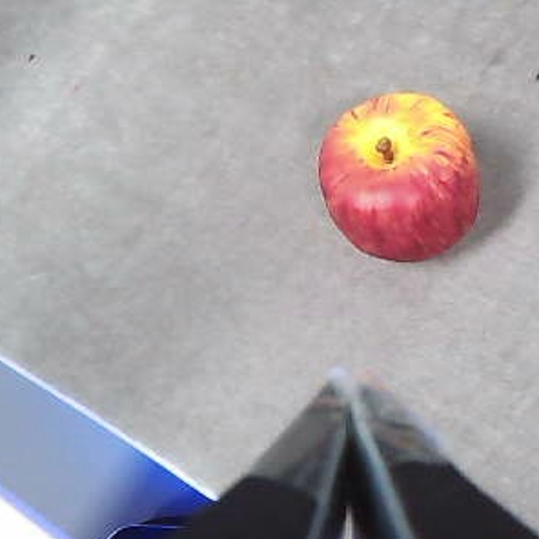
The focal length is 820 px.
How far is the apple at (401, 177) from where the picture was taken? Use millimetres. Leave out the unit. 337
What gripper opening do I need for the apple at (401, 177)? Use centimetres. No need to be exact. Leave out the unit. 7
